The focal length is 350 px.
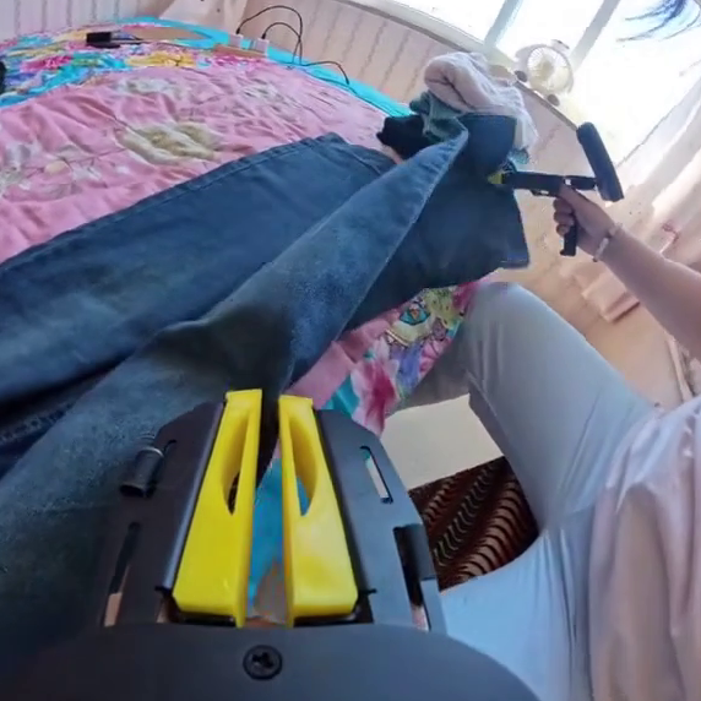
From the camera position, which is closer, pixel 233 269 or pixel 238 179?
pixel 233 269

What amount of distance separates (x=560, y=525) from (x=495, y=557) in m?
0.11

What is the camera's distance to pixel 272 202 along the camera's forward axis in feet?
1.55

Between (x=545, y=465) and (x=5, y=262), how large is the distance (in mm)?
700

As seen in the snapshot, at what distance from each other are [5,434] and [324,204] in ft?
1.67

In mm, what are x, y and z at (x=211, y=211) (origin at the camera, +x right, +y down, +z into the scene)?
(-174, -188, 412)

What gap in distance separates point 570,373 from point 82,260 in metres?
0.64

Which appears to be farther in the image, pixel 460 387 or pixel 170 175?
pixel 460 387

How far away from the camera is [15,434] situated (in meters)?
0.17

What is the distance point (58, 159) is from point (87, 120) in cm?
15.3

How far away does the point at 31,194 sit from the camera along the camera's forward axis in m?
0.32

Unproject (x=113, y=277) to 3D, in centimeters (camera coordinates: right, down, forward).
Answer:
(-23.8, -8.2, 29.6)

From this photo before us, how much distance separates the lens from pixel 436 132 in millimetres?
719

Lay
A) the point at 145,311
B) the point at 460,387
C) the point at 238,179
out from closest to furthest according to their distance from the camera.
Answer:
the point at 145,311, the point at 238,179, the point at 460,387

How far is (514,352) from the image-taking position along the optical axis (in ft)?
1.78

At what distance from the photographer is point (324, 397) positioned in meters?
0.35

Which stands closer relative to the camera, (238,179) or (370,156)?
(238,179)

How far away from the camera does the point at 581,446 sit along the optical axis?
392mm

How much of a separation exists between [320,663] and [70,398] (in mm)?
273

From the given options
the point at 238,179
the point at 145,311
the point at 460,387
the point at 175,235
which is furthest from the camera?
the point at 460,387

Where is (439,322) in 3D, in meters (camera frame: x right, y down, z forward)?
(0.157, -0.049, 0.609)

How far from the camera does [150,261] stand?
32.7 cm

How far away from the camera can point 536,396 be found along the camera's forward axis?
48.3cm
